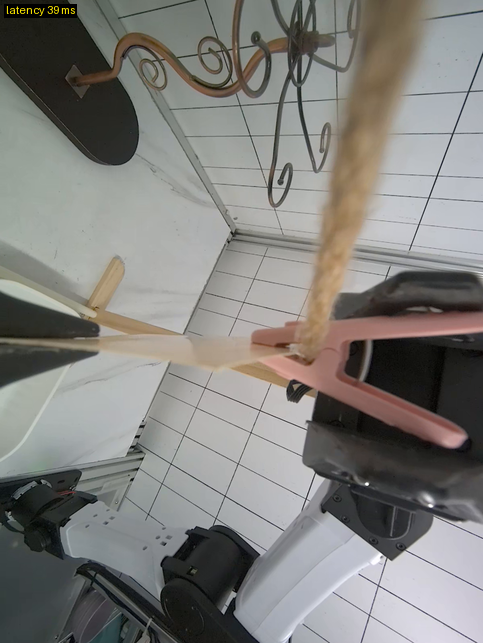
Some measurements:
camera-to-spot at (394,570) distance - 0.497 meters
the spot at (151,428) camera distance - 0.754 meters
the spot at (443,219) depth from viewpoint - 0.556 meters
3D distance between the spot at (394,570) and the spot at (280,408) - 0.358 meters
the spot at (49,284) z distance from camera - 0.424 meters
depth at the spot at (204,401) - 0.729 meters
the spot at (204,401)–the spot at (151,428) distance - 0.169 meters
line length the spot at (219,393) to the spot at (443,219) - 0.616 meters
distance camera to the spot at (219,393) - 0.722 meters
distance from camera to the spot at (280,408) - 0.660 meters
